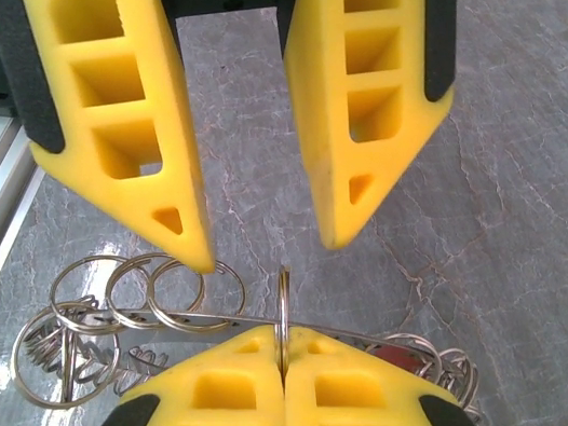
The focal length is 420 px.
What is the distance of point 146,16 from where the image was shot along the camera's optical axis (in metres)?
0.069

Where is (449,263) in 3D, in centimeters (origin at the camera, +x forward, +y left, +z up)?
(26.3, -10.3, -3.1)

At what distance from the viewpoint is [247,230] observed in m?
0.265

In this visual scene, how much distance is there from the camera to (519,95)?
34.6cm

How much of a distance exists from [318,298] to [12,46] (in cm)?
20.4

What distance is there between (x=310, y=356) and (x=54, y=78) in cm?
6.6

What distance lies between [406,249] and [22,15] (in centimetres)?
23.8

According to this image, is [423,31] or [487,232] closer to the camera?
[423,31]

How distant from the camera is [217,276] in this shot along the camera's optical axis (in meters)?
0.248

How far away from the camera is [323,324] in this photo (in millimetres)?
239

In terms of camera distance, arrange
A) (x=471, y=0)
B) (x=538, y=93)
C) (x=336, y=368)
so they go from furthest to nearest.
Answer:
(x=471, y=0) > (x=538, y=93) > (x=336, y=368)

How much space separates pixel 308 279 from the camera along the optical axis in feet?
0.825

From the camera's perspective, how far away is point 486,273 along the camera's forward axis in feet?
0.857

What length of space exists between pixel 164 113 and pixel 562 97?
1.261ft

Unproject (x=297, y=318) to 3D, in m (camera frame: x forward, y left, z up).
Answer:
(0.240, -0.008, -0.059)

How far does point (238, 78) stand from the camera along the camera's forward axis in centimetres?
33.2

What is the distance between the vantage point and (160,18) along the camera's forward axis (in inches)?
2.88

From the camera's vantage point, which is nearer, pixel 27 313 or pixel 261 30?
pixel 27 313

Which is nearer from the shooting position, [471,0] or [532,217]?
[532,217]

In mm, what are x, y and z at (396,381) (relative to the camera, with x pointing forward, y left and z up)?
(69, -18, -27)

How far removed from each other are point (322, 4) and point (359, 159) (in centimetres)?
2.9

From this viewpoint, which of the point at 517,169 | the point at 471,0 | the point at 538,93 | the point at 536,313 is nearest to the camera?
the point at 536,313
